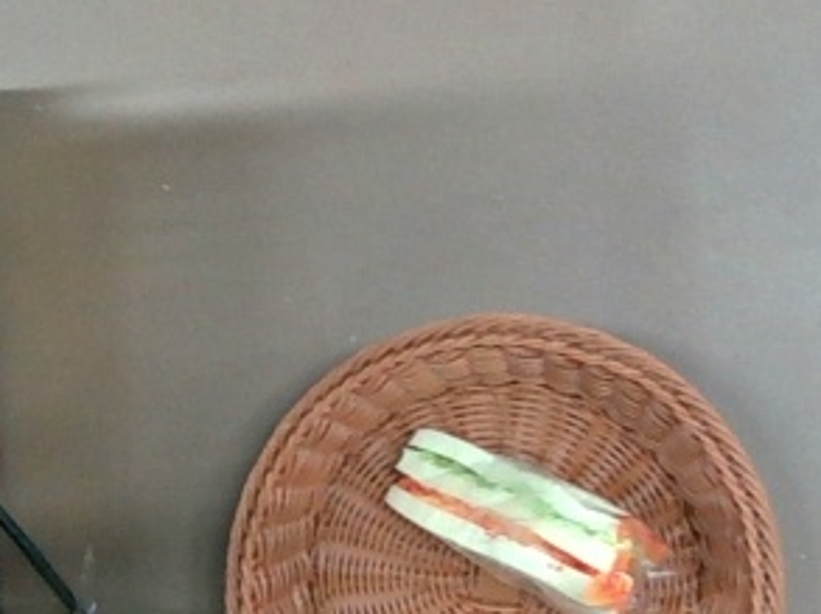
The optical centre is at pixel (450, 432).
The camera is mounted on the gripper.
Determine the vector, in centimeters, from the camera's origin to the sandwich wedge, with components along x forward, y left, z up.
[52.1, -3.4, -4.2]
